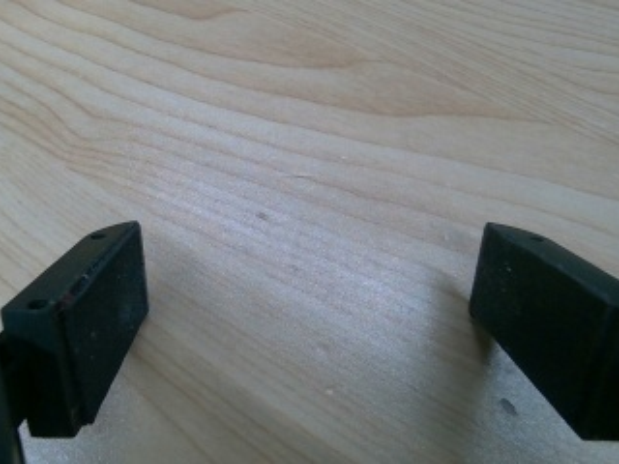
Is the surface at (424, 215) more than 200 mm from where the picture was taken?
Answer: no
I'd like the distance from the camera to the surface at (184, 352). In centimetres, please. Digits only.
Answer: 9.5
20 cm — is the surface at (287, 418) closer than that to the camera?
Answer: yes
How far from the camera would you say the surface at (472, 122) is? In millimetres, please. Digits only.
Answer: 133
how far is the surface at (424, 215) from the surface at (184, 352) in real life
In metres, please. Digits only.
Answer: 0.071
